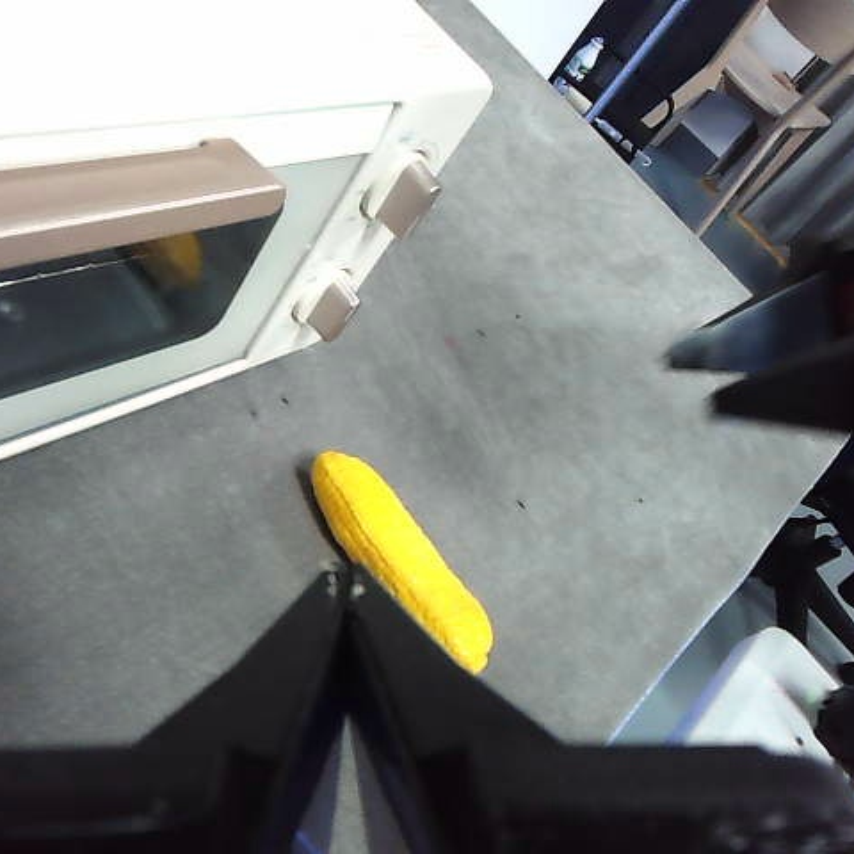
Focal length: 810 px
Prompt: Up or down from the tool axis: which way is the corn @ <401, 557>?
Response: Down

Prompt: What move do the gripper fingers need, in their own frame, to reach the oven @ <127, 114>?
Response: Left: 2.4 inches, up: 2.9 inches and forward: 5.2 inches

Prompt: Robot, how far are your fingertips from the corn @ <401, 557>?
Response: About 10.9 inches

